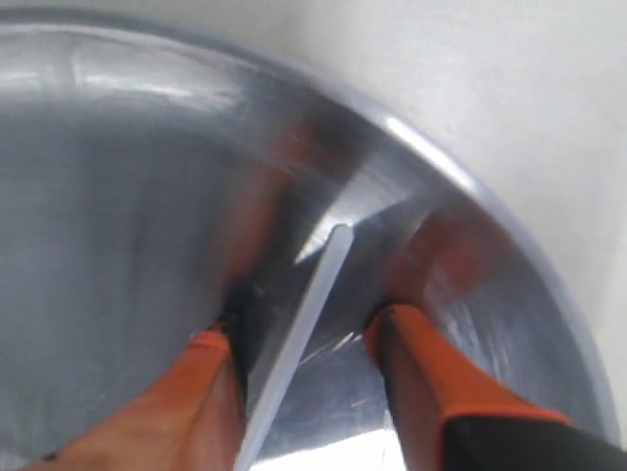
Between the spot at [202, 445] and the spot at [506, 238], the one that lies farther from the camera is the spot at [506, 238].
The spot at [211, 257] has a depth from the camera of 4.5 inches.
The 3D distance between the spot at [83, 354] and the spot at [151, 186] comes to 1.9 inches.
The depth of the spot at [153, 260] is 4.5 inches.
The camera is separated from the spot at [506, 329] by 4.6 inches.
The camera is separated from the spot at [151, 186] by 4.3 inches.
The spot at [153, 260] lies at a distance from the spot at [202, 445] of about 2.1 inches.
Seen from the camera, the spot at [83, 354] lies at a depth of 4.8 inches.
